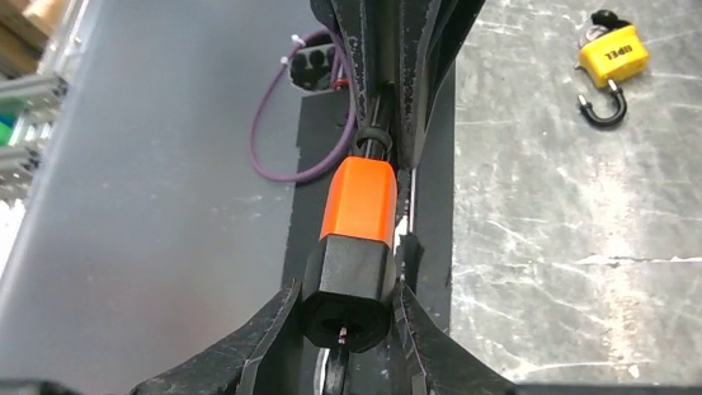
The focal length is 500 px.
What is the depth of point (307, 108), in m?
0.54
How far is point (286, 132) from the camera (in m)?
0.54
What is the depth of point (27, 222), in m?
0.62
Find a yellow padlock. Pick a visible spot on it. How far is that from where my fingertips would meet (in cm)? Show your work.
Where the fingertips would meet: pixel (345, 296), depth ≈ 14.9 cm
Yellow padlock: pixel (615, 56), depth ≈ 42.9 cm
Ahead = object depth − fingertip depth = 42.9 − 14.9 = 28.0 cm
Right of the fingertips ≈ 22.3 cm
Down from the fingertips ≈ -17.3 cm
Straight-line distance = √(ahead² + right² + down²) = √(28.0² + 22.3² + (-17.3)²) = 39.8 cm
